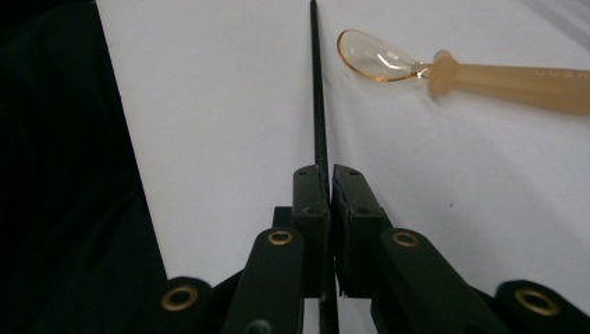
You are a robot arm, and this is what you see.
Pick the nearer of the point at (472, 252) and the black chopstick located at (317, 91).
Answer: The point at (472, 252).
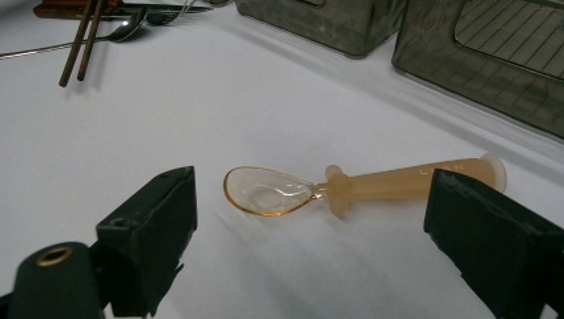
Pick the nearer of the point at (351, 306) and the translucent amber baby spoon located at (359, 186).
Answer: The point at (351, 306).
